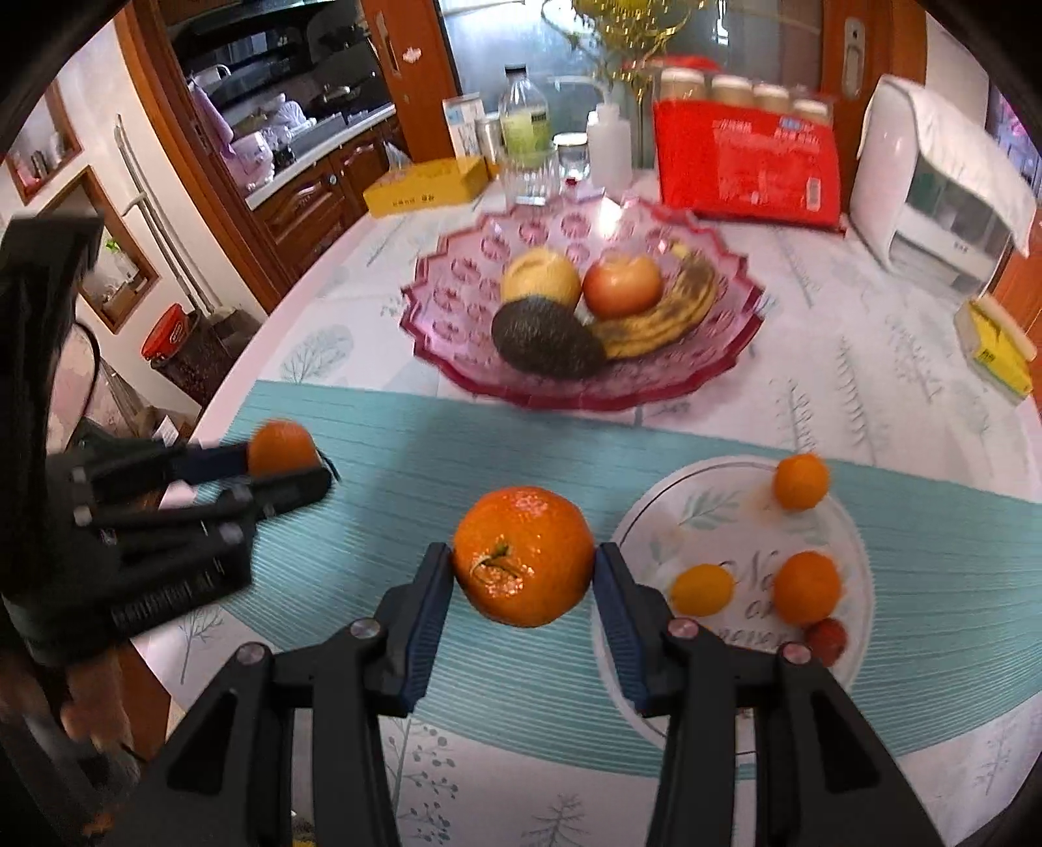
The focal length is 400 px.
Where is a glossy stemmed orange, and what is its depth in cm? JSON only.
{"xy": [523, 556], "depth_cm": 10.8}
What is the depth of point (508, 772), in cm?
17.5
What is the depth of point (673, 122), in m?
0.320
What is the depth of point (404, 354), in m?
0.352
